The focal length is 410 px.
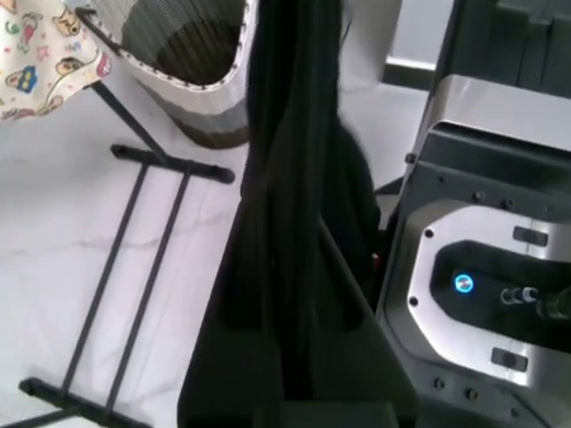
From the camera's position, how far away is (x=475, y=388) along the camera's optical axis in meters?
0.357

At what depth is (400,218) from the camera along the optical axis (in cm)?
40.1

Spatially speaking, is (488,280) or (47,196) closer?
(488,280)

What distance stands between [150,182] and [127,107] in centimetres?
28.7

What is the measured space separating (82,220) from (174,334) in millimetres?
462

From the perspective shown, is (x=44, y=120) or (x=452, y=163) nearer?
(x=452, y=163)

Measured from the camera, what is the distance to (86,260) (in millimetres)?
1173

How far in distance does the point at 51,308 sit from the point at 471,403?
1.158 metres

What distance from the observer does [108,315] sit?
3.659 feet

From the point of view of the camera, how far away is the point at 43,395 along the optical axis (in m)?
1.038

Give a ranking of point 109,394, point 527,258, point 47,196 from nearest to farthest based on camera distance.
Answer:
1. point 527,258
2. point 109,394
3. point 47,196

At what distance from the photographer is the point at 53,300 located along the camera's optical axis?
1.148m

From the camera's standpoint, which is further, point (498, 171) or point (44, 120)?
point (44, 120)

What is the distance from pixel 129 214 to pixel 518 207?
41.08 inches

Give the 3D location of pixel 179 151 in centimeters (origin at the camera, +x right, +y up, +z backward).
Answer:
(-32.6, 19.2, -123.9)

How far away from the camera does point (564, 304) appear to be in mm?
349

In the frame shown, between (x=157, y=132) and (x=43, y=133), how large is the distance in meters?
0.422

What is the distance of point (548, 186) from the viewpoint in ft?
1.314

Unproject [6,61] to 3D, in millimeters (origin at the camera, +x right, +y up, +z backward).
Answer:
(-385, 212, -527)

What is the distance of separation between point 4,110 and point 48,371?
819 millimetres

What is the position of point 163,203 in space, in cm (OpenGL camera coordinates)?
(-36.2, 3.1, -119.9)

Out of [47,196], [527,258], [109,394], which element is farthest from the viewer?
[47,196]

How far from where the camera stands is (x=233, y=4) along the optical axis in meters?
1.032
